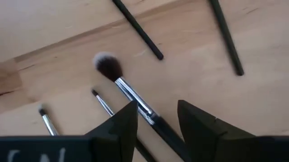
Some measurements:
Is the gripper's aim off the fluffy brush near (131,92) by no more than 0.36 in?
no
